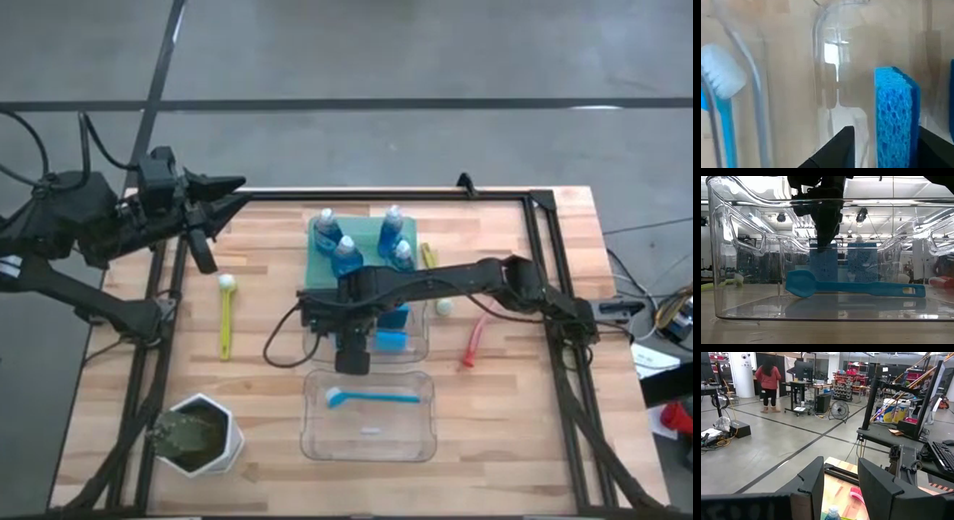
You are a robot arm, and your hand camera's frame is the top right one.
How close are the fingertips to the bright blue sponge at (894, 145), distance-wise? In cm, please. -> 2.1
